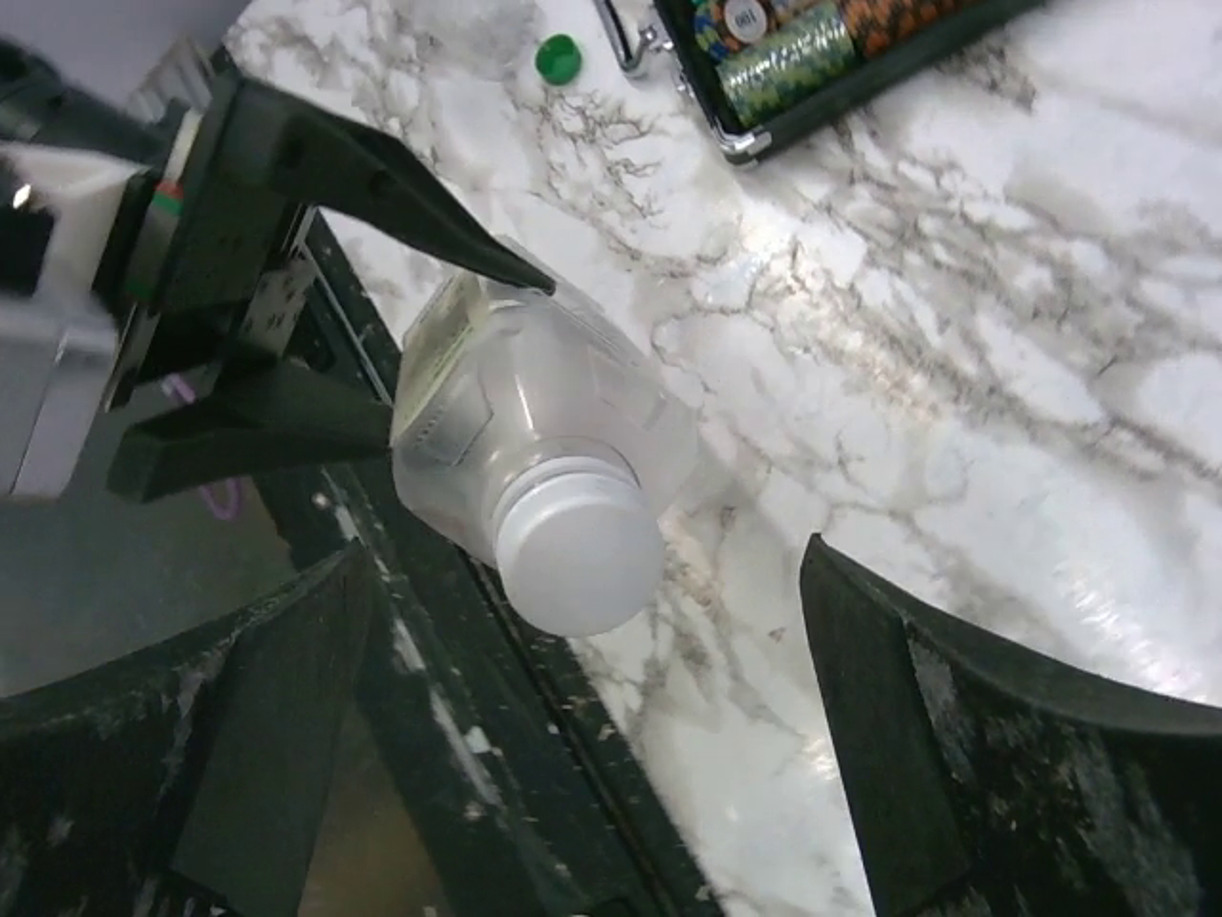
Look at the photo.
What's the white cap at (x=579, y=549)'s width? -> 3.8 cm
What gripper opening do I need for the green cap at (x=558, y=58)? -> 3.1 cm
How far apart are the white cap at (x=579, y=549) and the green cap at (x=558, y=58) in real space, point to point? -> 43.5 cm
Ranking the green cap at (x=558, y=58) and the bottle at (x=545, y=447) by distance from the camera, which comes out farther? -> the green cap
